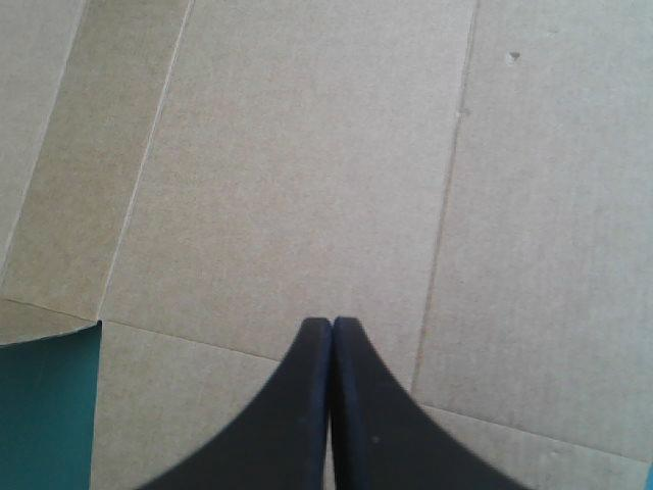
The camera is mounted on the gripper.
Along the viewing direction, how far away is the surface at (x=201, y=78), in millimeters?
342 millimeters
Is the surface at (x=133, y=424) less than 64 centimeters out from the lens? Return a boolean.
true
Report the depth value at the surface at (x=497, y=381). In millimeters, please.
233 millimeters
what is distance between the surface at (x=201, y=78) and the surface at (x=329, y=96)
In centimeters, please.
9.5 centimeters
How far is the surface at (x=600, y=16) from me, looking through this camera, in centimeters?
27.2 centimeters
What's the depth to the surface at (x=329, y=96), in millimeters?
308 millimeters
